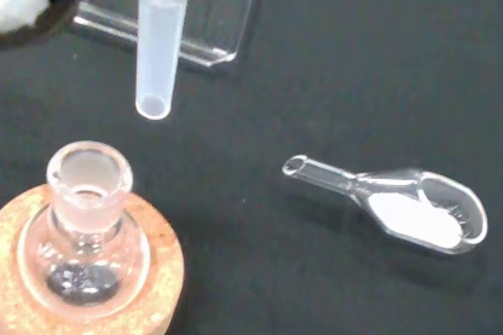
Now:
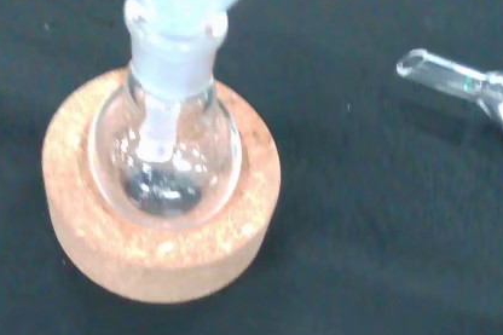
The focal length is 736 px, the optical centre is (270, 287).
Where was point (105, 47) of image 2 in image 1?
[32, 155]
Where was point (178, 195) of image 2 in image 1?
[96, 290]
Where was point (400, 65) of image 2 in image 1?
[286, 168]
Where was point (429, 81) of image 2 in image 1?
[310, 180]
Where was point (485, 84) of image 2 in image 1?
[355, 182]
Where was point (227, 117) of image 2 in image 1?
[136, 227]
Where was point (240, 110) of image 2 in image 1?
[147, 215]
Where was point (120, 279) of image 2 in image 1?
out of view
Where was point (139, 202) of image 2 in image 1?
[63, 298]
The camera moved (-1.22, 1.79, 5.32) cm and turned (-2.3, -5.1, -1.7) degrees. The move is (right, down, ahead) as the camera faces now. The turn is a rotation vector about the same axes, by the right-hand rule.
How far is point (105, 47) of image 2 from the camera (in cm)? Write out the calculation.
Match in image 1: (32, 155)
Lens distortion: small
Corrected for the turn = (32, 155) rotated by (2.3, 5.1, 1.7) degrees = (105, 122)
Parallax in y = 122 - 47 = 75 px
Pixels from centre = 122 - 287 = -165 px
Depth = (focal length * move down - pixels from centre * move ahead) / parallax = (736 * 1.79 - (-165) * 5.32) / 75 = (1317.44 - (-877.8)) / 75 = 2195.24 / 75 = 29.3 cm
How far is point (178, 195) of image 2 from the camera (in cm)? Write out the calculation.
Match in image 1: (96, 290)
Lens distortion: small
Corrected for the turn = (96, 290) rotated by (2.3, 5.1, 1.7) degrees = (164, 257)
Parallax in y = 257 - 195 = 62 px
Pixels from centre = 257 - 287 = -30 px
Depth = (focal length * move down - pixels from centre * move ahead) / parallax = (736 * 1.79 - (-30) * 5.32) / 62 = (1317.44 - (-159.6)) / 62 = 1477.04 / 62 = 23.8 cm
